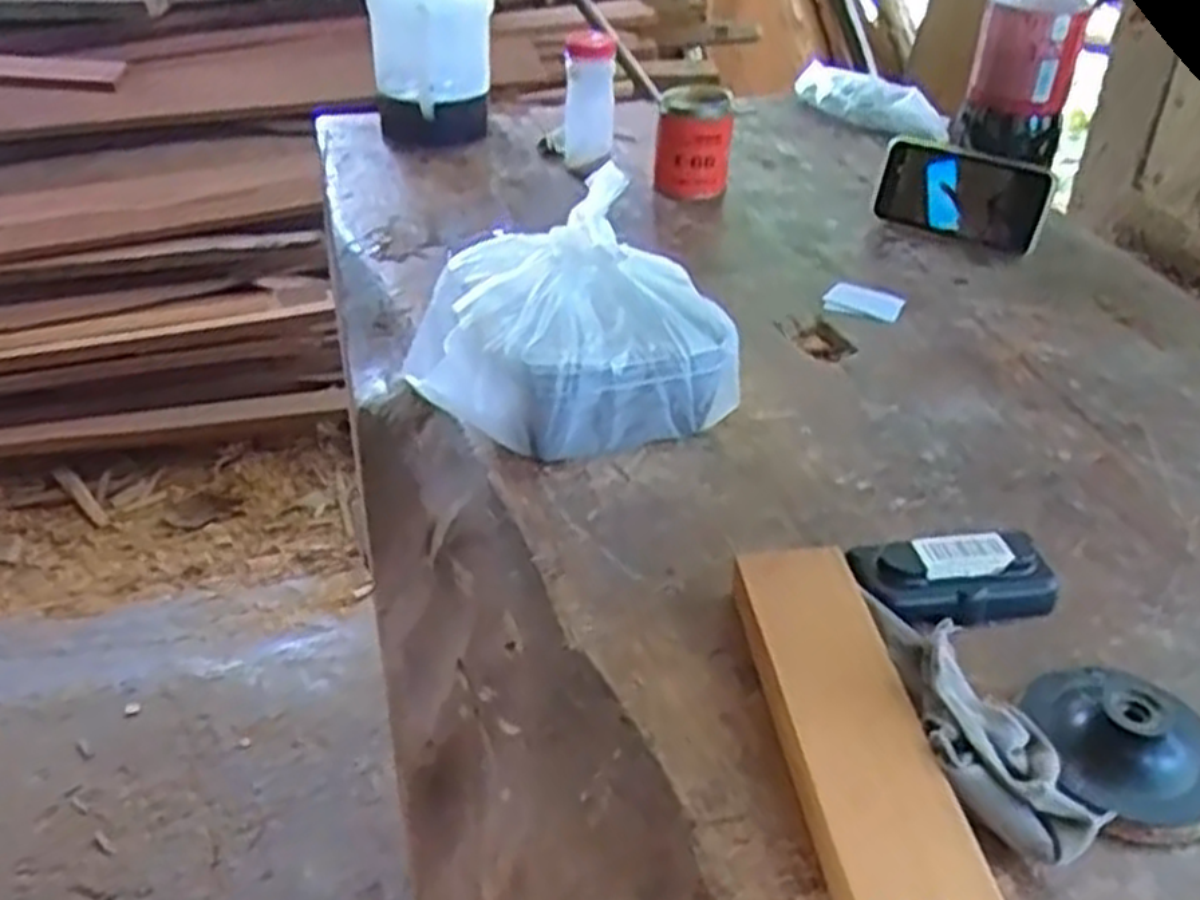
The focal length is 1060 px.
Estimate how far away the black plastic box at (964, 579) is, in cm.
55.4
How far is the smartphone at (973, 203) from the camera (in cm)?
88.1
